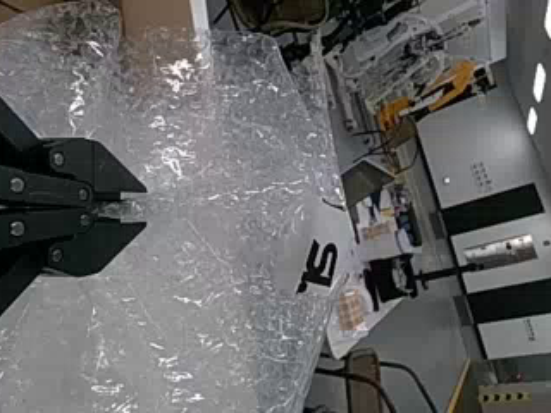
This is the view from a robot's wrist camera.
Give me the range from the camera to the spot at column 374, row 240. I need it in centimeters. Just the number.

140.9

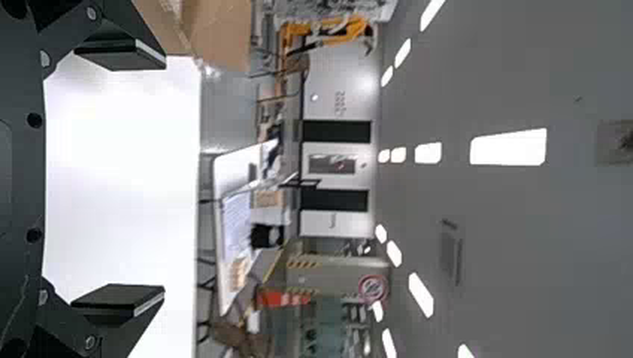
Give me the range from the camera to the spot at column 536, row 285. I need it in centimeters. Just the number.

251.9

